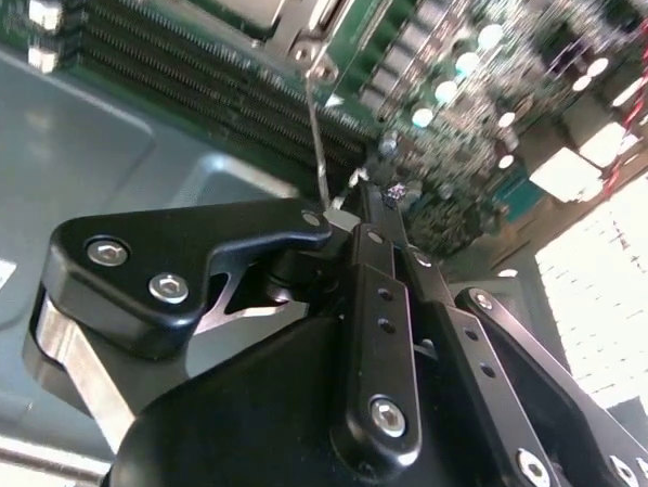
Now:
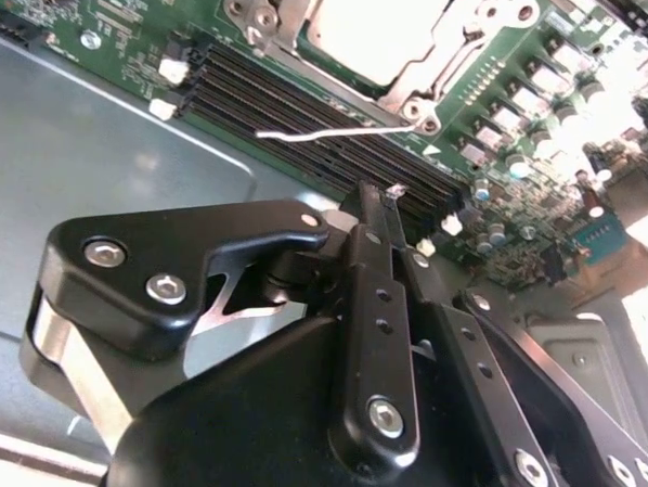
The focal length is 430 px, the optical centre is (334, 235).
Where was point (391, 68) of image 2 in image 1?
[272, 7]
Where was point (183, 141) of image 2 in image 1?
[75, 98]
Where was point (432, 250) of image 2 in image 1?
hidden
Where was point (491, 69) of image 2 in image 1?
[379, 7]
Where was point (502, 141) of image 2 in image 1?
[401, 87]
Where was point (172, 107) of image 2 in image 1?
[52, 57]
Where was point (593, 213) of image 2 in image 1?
[502, 163]
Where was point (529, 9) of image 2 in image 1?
out of view
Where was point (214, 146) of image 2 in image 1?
[110, 105]
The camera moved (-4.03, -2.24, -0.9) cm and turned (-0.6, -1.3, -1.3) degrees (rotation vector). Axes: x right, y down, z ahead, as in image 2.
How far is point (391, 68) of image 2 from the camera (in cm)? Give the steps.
Same point in image 1: (272, 7)
Lens distortion: small
Corrected for the turn = (272, 7) rotated by (0.6, 1.3, 1.3) degrees = (287, 1)
Parallax in x = 287 - 391 = -104 px
Pixels from centre = 287 - 334 = -47 px
Depth = (focal length * move right - pixels from centre * move ahead) / parallax = (430 * (-4.03) - (-47) * (-0.9)) / (-104) = (-1732.9 - 42.3) / (-104) = -1775.2 / (-104) = 17.1 cm
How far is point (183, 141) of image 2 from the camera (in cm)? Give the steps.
Same point in image 1: (75, 98)
Lens distortion: small
Corrected for the turn = (75, 98) rotated by (0.6, 1.3, 1.3) degrees = (90, 89)
Parallax in x = 90 - 183 = -93 px
Pixels from centre = 90 - 334 = -244 px
Depth = (focal length * move right - pixels from centre * move ahead) / parallax = (430 * (-4.03) - (-244) * (-0.9)) / (-93) = (-1732.9 - 219.6) / (-93) = -1952.5 / (-93) = 21.0 cm
